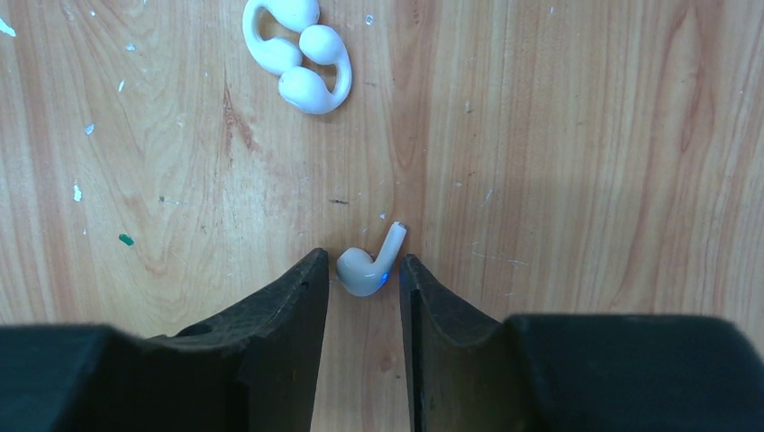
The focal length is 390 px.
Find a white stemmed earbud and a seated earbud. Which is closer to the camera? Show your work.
White stemmed earbud: pixel (361, 272), depth ≈ 14.7 cm
Seated earbud: pixel (304, 90), depth ≈ 12.2 cm
Depths: 12.2 < 14.7
Answer: seated earbud
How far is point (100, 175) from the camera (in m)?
0.15
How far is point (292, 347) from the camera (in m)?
0.10
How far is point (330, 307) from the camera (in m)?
0.16
